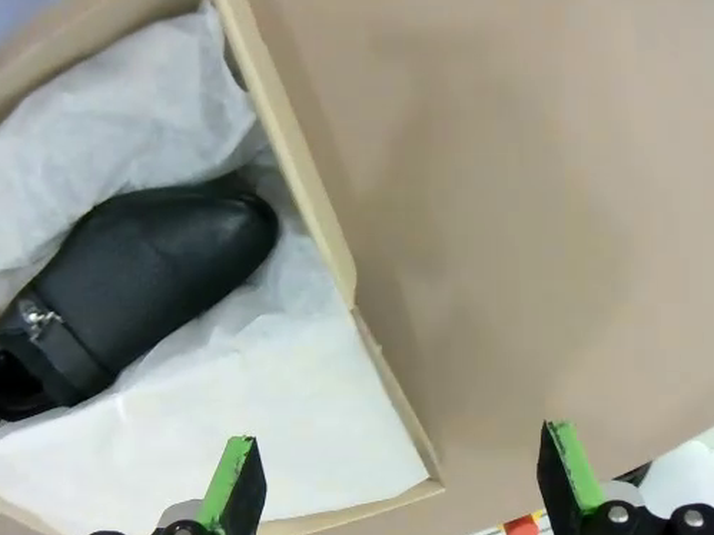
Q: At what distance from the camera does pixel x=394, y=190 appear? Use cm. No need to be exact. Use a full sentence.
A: The distance between the lens and pixel x=394, y=190 is 38 centimeters.
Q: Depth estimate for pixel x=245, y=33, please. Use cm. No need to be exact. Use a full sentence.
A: The estimated depth of pixel x=245, y=33 from the camera is 26 centimeters.
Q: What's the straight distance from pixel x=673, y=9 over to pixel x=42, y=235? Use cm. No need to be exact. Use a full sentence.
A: As the crow flies, pixel x=673, y=9 to pixel x=42, y=235 is 51 centimeters.
